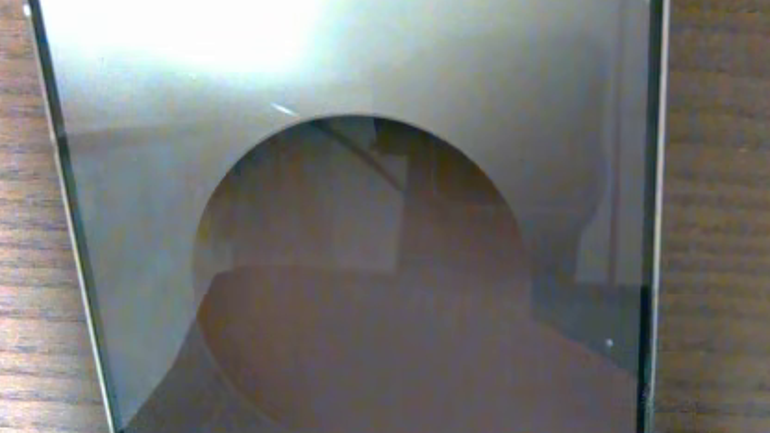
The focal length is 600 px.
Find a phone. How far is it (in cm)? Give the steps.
Location: (356, 126)
Endpoints: (82, 285), (656, 285)
Size in the image = 656 - 82 = 574 px
Real size ~ 7.9 cm
Depth = focal length * real size / size in the image = 600 * 7.9 / 574 = 8.3 cm
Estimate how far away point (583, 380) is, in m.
0.085
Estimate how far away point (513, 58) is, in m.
0.072
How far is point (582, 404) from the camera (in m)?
0.086
